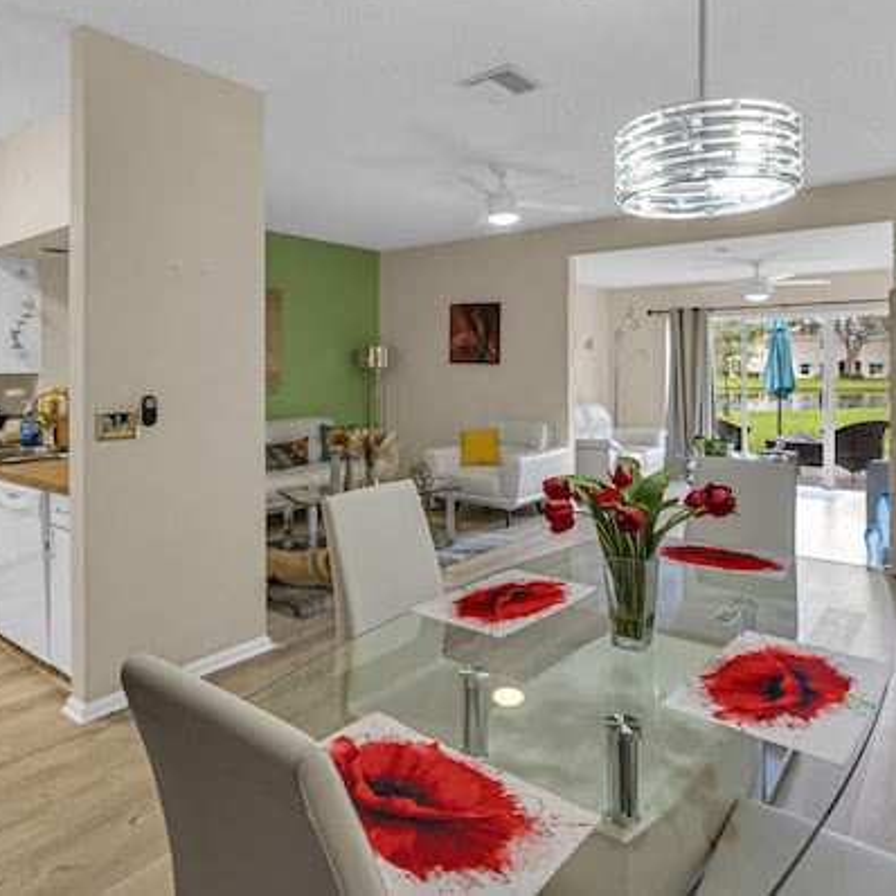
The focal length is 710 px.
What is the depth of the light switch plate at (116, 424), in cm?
273.6
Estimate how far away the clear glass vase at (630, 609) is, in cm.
169.1
